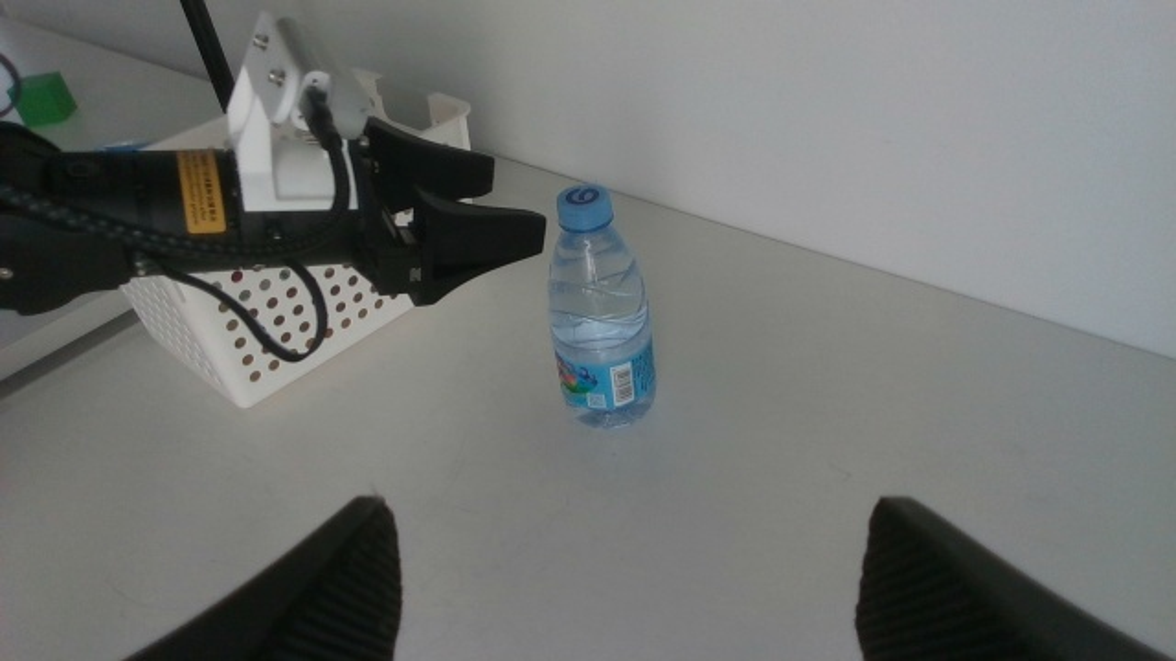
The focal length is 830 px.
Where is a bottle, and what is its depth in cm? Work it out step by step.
Position in the image: (598, 305)
Edges: (550, 313), (646, 298)
Apparent span = √((646 - 550)² + (313 - 298)²) = 97 px
True span ≈ 6.0 cm
Distance = focal length · true span / apparent span = 830 · 6.0 / 97 = 51.3 cm
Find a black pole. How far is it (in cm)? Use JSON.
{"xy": [217, 70], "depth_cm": 77.9}
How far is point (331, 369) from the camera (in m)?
0.665
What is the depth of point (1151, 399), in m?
0.533
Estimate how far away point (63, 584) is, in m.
0.520
